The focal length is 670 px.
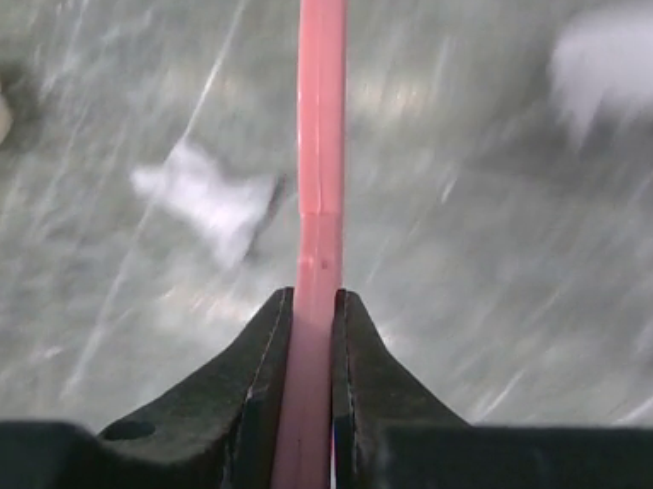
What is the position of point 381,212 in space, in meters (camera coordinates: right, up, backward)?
(0.029, 0.018, -0.361)

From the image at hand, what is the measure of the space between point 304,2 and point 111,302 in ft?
1.08

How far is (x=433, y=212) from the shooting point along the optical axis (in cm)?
35.1

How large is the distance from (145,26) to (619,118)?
0.28 meters

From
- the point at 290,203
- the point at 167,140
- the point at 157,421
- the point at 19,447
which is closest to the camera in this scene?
the point at 19,447

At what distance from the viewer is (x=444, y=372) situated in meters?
0.36

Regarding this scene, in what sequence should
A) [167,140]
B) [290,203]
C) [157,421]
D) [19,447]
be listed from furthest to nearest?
1. [167,140]
2. [290,203]
3. [157,421]
4. [19,447]

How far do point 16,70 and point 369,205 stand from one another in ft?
0.87

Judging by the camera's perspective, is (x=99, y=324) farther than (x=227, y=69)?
Yes

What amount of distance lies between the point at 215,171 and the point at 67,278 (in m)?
0.14

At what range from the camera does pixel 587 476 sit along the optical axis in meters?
0.03

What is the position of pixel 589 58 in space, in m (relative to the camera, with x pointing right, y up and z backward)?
(0.123, 0.087, -0.309)

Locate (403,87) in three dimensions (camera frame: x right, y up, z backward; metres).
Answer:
(0.040, 0.083, -0.350)

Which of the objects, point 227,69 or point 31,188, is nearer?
point 227,69

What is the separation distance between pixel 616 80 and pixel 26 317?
0.40 metres

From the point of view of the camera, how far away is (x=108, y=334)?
440 mm

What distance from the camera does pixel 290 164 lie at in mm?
379

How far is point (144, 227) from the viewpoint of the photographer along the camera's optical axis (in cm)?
42.2

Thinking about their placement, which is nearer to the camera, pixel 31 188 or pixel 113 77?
pixel 113 77

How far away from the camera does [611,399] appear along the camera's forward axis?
32.6cm

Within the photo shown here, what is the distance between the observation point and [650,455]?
1.38 inches

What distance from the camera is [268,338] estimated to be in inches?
4.56

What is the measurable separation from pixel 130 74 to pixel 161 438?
37.8 cm
